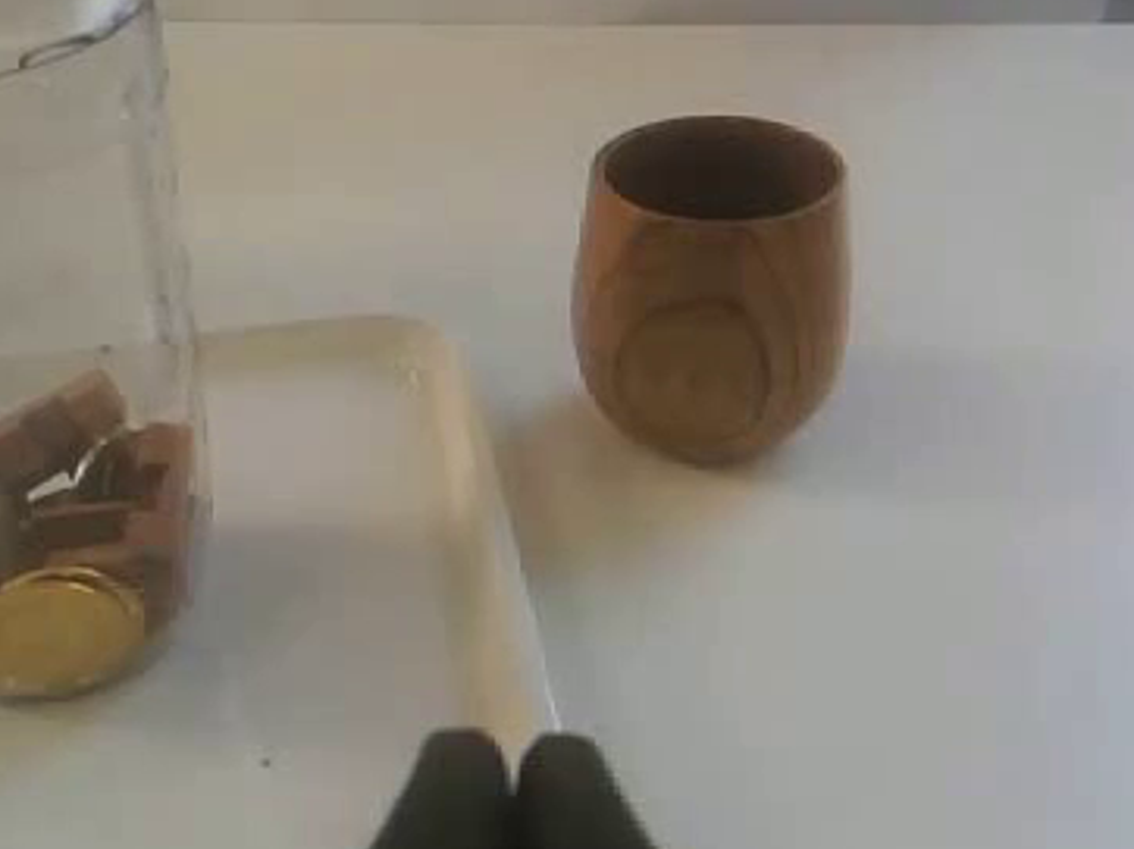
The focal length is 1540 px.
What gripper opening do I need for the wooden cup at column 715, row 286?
Roughly 7.8 centimetres

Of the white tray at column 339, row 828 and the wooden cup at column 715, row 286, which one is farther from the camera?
The wooden cup

